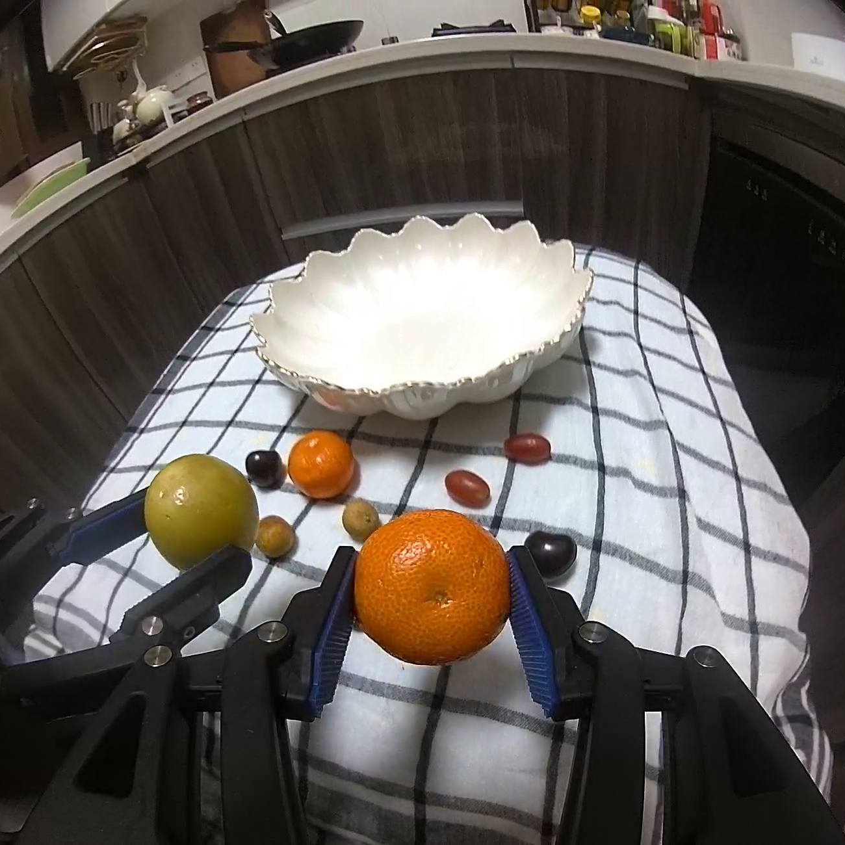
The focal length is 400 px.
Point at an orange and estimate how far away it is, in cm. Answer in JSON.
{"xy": [431, 576], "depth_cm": 9.7}
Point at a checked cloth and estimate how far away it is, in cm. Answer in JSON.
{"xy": [658, 476], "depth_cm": 22.5}
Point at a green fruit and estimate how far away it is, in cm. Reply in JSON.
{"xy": [199, 506], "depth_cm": 12.0}
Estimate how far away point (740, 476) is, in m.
0.21
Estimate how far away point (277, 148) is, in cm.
66.3
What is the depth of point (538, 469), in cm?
25.0
